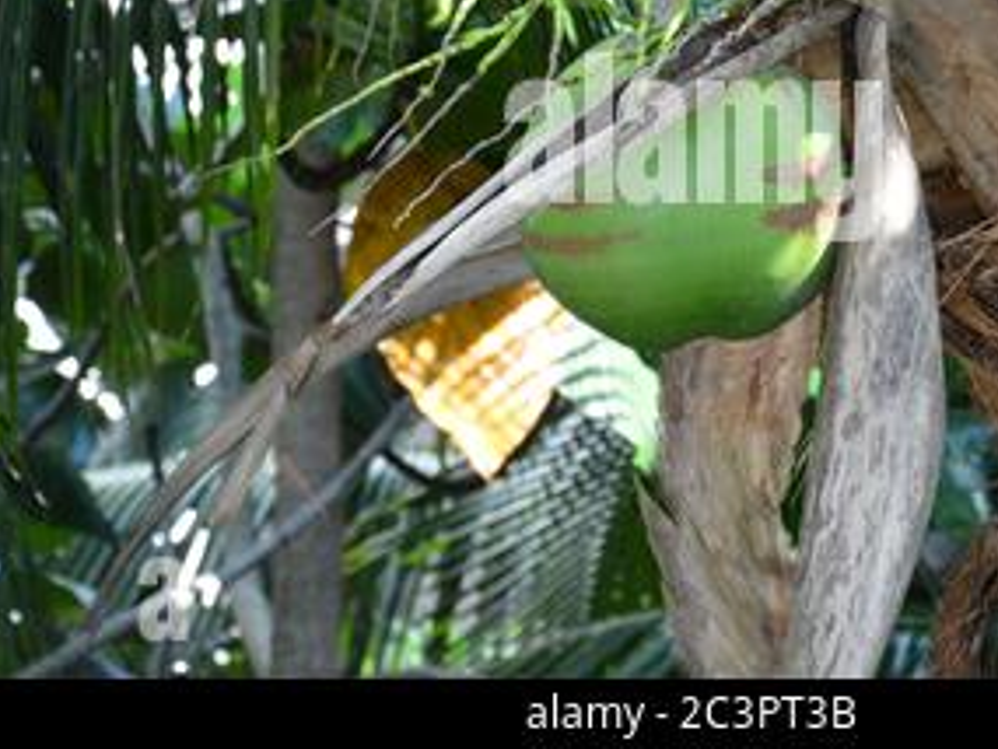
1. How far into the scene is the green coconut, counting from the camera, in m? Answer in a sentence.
Relative to the camera, the green coconut sits at a depth of 2.65 m.
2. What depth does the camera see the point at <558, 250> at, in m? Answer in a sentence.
The z-distance from the camera to the point at <558, 250> is 2.67 m.
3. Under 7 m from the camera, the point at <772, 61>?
Yes
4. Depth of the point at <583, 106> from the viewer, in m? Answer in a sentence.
The range from the camera to the point at <583, 106> is 2.72 m.
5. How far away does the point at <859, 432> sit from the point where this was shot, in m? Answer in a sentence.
The camera is separated from the point at <859, 432> by 2.69 m.
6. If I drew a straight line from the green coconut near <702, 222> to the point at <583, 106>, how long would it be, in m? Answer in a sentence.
A straight line from the green coconut near <702, 222> to the point at <583, 106> would be 0.13 m long.
